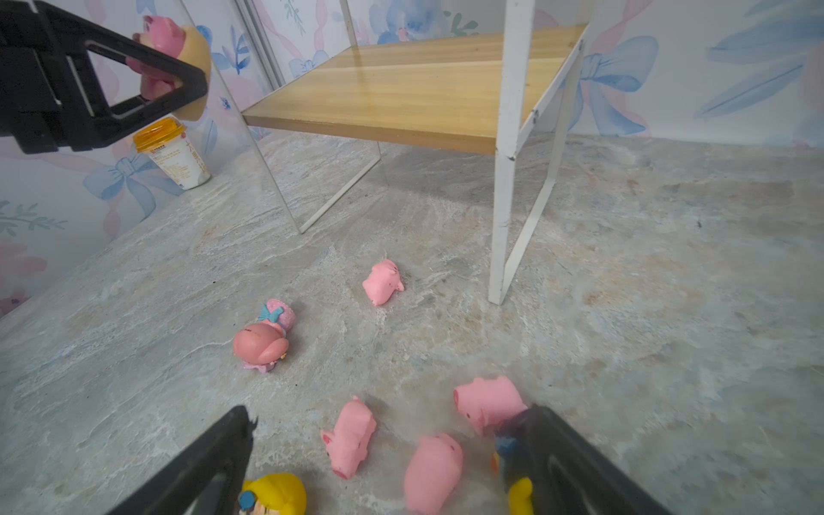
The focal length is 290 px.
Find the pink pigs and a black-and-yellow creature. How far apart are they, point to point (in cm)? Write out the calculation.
Pink pigs: pixel (383, 282), depth ~ 29.4 cm
Black-and-yellow creature: pixel (520, 494), depth ~ 16.1 cm
Offset in the image plane ~ 12.9 cm
Depth offset = 29.4 - 16.1 = 13.3 cm
Distance = sqrt(offset in the image plane**2 + depth offset**2) = sqrt(12.9**2 + 13.3**2) = 18.5 cm
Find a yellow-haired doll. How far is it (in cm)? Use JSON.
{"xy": [273, 494], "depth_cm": 18.5}
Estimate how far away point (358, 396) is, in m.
0.250
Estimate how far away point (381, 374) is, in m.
0.259
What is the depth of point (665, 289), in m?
0.256
